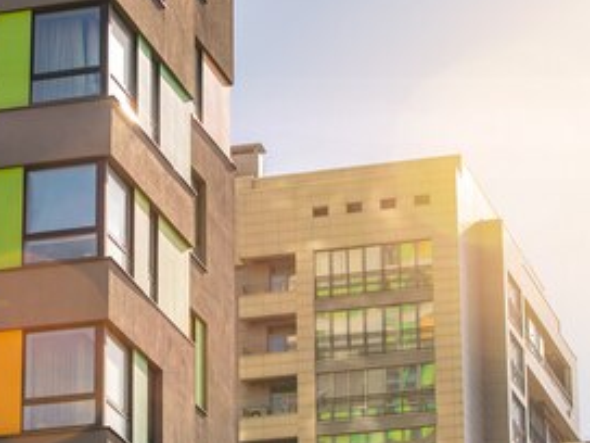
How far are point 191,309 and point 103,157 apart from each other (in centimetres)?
688

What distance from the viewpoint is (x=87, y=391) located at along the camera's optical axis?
48707 millimetres

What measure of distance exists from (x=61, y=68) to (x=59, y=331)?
5.70m

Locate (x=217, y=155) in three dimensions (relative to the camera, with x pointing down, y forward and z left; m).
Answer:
(-1.55, 59.45, 1.81)

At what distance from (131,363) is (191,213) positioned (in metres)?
5.71

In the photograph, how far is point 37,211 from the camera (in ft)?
165

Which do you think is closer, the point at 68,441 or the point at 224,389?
the point at 68,441

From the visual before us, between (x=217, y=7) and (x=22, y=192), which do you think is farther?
(x=217, y=7)

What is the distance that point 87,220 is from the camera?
4998cm

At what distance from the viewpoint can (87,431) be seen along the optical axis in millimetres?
48196

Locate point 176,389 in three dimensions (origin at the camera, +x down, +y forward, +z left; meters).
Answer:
(3.49, 52.48, 2.45)

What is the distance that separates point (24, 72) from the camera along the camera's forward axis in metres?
51.3

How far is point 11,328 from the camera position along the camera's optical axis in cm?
4923

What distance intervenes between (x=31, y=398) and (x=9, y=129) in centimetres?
569

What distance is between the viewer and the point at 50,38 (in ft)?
170

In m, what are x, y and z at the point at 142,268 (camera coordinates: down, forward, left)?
(0.96, 51.82, 3.13)

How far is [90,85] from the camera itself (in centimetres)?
5115

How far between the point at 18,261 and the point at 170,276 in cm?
450

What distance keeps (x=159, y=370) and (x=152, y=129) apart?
5.41m

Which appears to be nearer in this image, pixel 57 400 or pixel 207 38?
pixel 57 400

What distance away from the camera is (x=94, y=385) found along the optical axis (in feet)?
160
